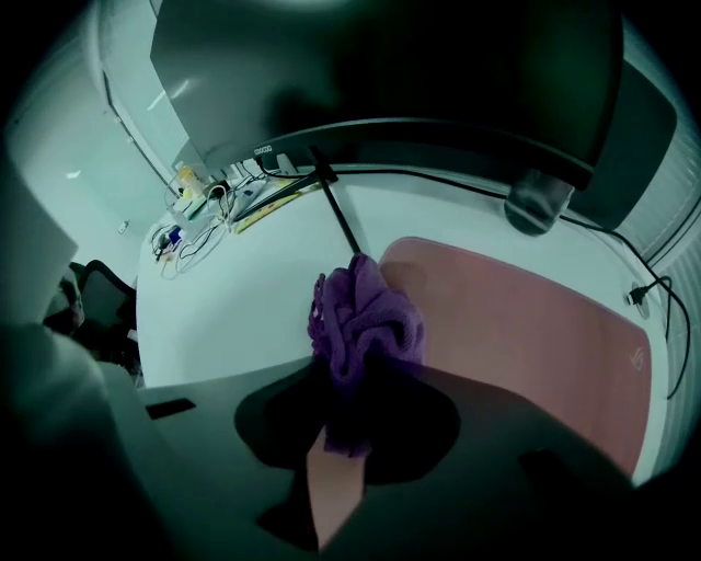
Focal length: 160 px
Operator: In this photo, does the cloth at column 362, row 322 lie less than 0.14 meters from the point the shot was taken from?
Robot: yep
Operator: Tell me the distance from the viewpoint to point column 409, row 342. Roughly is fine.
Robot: 0.10 meters
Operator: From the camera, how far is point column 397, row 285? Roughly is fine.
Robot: 0.16 meters
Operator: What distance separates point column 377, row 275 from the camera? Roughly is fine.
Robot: 0.12 meters
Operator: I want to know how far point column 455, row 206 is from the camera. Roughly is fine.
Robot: 0.20 meters
